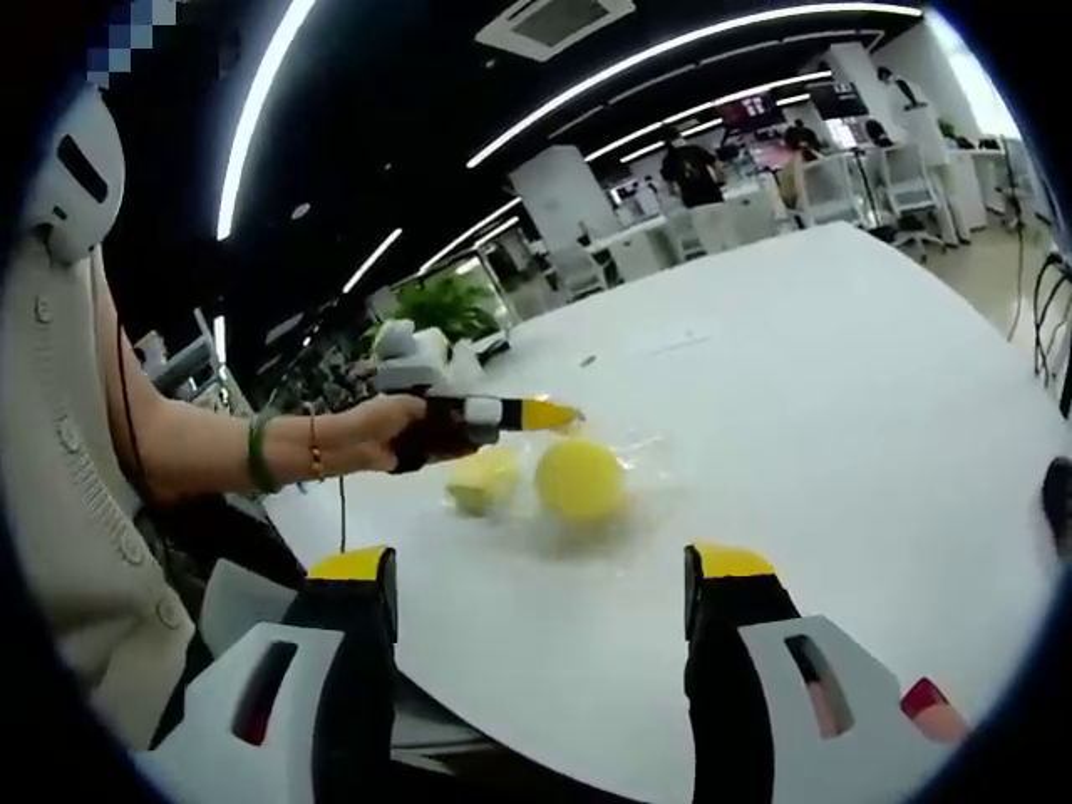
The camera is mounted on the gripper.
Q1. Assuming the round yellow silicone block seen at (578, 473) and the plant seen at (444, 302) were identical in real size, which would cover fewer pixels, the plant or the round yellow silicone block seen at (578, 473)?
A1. the plant

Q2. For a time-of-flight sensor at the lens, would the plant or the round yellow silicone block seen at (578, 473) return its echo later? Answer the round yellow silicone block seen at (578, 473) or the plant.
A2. the plant

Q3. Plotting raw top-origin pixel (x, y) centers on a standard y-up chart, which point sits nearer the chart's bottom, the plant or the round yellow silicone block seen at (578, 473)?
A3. the plant

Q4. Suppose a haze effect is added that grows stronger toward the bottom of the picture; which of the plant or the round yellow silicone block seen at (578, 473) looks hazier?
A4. the round yellow silicone block

